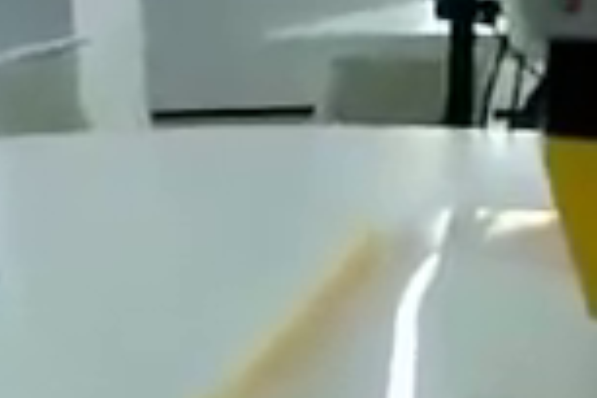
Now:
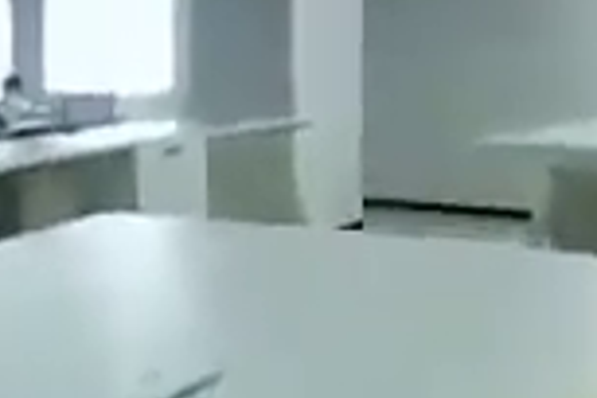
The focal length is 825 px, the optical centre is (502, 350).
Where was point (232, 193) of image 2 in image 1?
[17, 117]
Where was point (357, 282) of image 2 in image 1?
[135, 172]
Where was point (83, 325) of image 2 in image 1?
out of view
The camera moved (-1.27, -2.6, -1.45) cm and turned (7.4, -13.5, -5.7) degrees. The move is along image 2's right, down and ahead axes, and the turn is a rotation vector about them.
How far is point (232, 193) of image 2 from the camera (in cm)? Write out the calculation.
Match in image 1: (17, 117)
Lens distortion: too large to triangulate
Estimated depth ≈ 406.8 cm
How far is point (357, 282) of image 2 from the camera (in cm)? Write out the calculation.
Match in image 1: (135, 172)
Lens distortion: too large to triangulate
Estimated depth ≈ 74.4 cm
